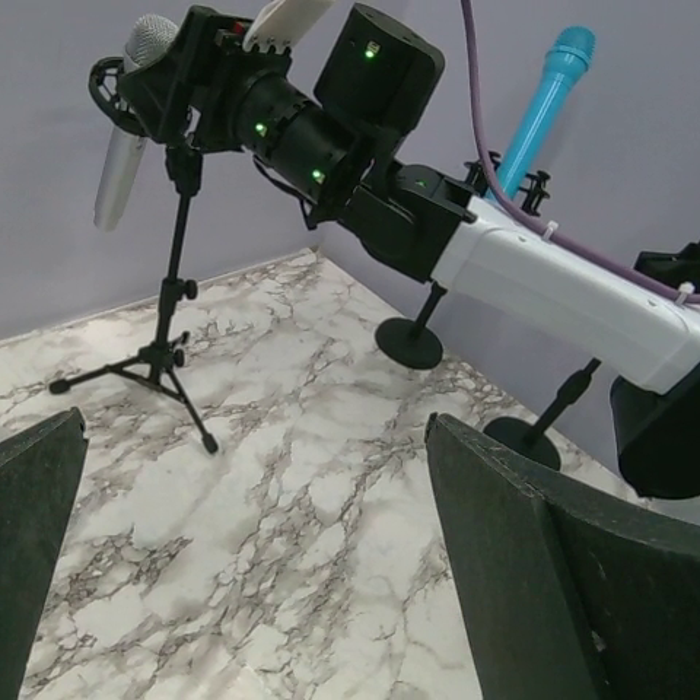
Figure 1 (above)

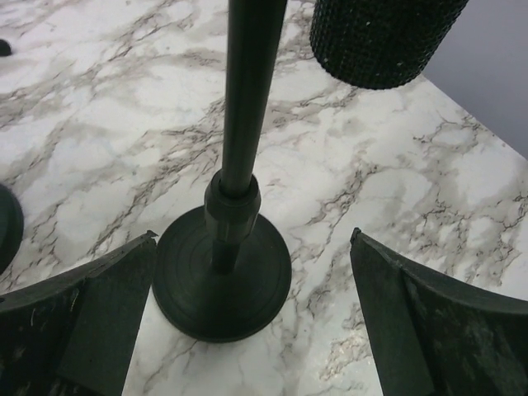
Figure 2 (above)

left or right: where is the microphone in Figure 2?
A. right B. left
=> A
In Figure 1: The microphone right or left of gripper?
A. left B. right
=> A
